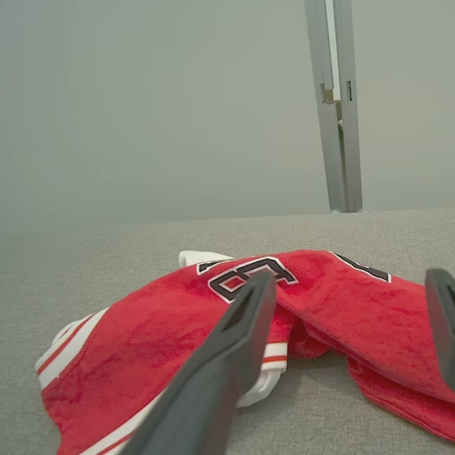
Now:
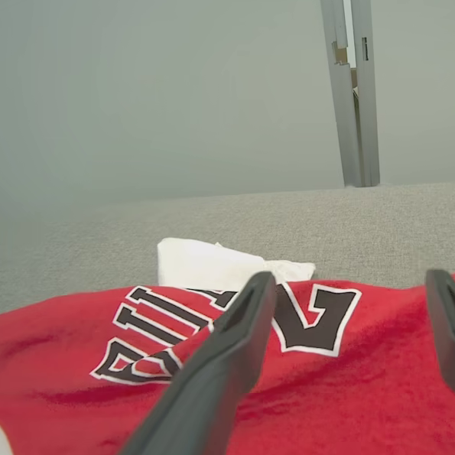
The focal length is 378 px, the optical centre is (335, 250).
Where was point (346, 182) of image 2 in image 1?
[331, 207]
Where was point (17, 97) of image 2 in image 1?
[24, 123]
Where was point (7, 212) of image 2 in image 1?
[5, 230]
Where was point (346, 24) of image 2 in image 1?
[332, 68]
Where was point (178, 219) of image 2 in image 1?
[185, 239]
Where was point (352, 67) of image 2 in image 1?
[337, 102]
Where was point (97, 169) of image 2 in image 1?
[97, 191]
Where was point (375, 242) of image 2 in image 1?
[357, 259]
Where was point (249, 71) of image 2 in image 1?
[245, 106]
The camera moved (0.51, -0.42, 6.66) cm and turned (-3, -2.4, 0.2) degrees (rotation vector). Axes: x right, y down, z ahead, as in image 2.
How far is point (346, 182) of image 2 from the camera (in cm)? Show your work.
Match in image 1: (331, 207)
Lens distortion: small
Without the rotation = (331, 207) rotated by (3, 2.4, -0.2) degrees = (347, 187)
Disparity in y = 187 − 182 = 5 px, too small to triangulate
Depth ≈ 76.9 cm
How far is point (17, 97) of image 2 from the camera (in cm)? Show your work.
Match in image 1: (24, 123)
Lens distortion: too large to triangulate
Depth ≈ 75.1 cm
